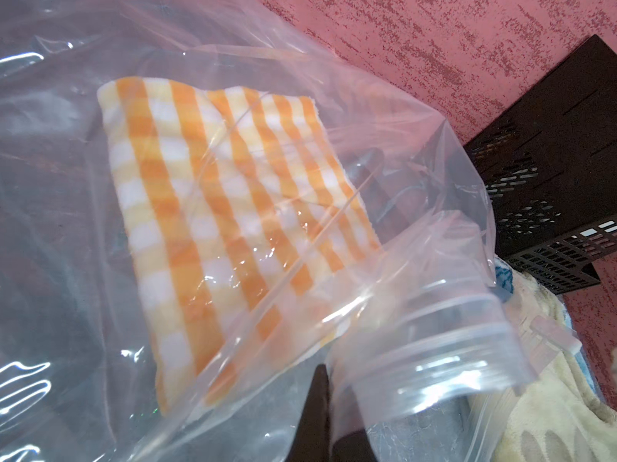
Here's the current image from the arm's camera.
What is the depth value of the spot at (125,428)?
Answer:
About 17 centimetres.
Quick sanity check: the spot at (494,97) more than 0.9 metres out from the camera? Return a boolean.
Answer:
False
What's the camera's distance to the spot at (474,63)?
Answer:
About 41 centimetres.
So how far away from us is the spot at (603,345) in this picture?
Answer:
About 52 centimetres.
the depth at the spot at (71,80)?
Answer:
About 25 centimetres.
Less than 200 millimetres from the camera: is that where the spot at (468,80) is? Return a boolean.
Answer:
False
